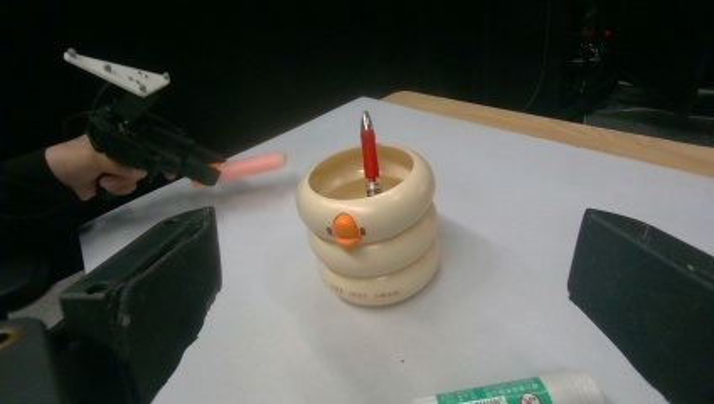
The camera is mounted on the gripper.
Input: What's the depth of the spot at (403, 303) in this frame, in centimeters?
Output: 28.5 centimeters
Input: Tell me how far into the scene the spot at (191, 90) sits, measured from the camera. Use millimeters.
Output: 816 millimeters
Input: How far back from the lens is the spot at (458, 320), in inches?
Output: 10.3 inches
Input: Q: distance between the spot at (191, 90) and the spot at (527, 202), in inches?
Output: 29.6 inches
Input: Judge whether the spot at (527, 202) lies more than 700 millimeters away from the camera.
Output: no
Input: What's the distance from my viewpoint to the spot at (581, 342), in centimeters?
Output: 23.2 centimeters
